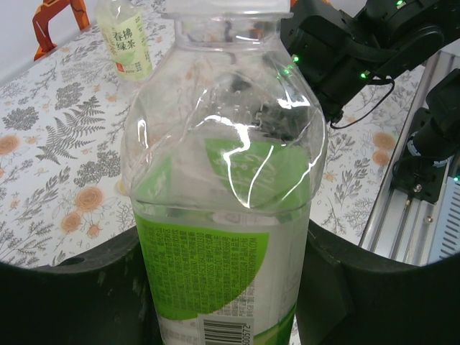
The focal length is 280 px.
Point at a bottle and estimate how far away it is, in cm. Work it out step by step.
Pixel: (118, 19)
Edge pixels: (108, 49), (145, 35)
Apparent size = √((145 - 108)² + (49 - 35)²) = 40 px
Physical size ≈ 6.0 cm
Distance = focal length × physical size / apparent size = 280 × 6.0 / 40 = 42.0 cm
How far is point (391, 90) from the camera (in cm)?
54.8
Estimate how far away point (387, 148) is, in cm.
49.4
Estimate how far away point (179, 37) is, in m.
0.077
